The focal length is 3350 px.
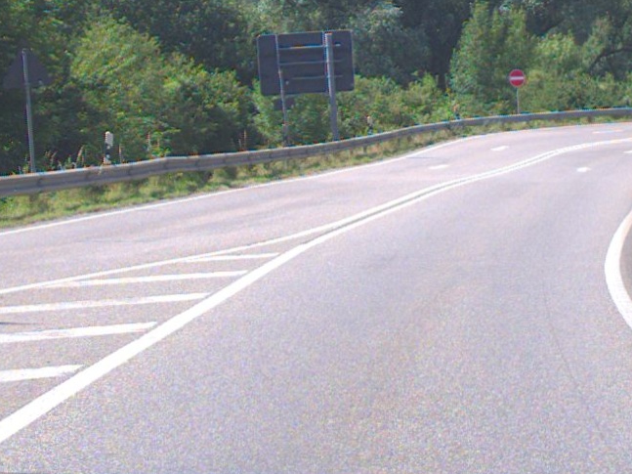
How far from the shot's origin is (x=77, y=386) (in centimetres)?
1804

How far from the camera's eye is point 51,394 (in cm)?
1730

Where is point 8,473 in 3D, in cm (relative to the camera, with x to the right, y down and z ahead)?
(-124, 95, 1354)

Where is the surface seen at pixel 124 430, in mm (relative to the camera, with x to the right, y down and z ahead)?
(-882, 887, 15488)

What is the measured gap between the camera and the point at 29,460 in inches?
552

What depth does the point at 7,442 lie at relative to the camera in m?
14.9

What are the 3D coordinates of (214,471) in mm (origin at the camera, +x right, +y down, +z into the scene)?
(-415, 954, 13775)

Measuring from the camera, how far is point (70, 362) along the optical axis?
19604mm

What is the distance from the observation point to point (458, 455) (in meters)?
14.5

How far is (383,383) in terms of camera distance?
18385 mm

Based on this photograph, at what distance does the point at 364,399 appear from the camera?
1744cm

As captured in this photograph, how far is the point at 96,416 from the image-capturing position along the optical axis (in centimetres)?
1619
